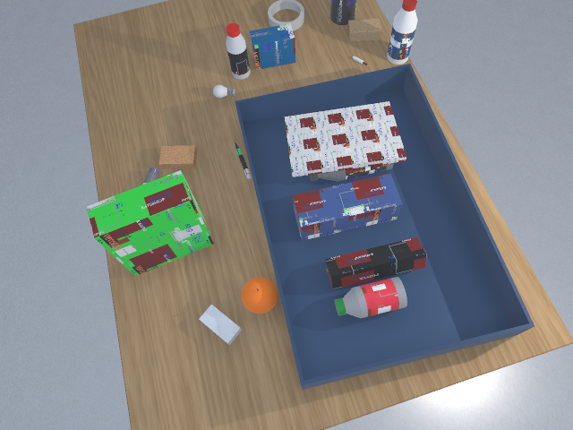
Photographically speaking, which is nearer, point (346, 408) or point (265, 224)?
point (346, 408)

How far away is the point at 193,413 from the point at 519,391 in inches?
47.58

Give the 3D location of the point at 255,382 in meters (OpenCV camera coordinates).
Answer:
(-0.055, 0.297, 0.816)

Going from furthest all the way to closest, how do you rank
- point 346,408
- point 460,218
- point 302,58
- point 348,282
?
point 302,58
point 460,218
point 348,282
point 346,408

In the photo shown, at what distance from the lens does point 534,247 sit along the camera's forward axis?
1.739 metres

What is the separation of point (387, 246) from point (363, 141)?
0.226 metres

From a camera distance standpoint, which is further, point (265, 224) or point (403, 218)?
point (403, 218)

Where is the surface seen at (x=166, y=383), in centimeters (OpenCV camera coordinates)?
(-21.4, 30.2, 82.2)

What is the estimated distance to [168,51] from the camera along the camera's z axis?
1177 millimetres

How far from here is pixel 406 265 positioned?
857mm

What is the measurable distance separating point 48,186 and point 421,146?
1.625m

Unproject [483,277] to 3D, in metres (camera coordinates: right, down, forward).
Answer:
(0.377, 0.119, 0.875)

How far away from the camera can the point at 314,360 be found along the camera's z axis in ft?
2.703

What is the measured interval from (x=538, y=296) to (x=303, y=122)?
1.887ft

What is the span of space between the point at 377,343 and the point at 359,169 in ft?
1.133

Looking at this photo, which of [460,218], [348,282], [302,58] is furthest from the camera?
[302,58]

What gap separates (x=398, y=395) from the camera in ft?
2.606

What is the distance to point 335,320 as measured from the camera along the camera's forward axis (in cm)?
85.3

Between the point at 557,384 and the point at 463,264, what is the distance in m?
0.970

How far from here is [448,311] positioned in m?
0.851

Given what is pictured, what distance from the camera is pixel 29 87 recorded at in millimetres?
2217

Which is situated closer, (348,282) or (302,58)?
(348,282)

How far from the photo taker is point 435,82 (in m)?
2.108
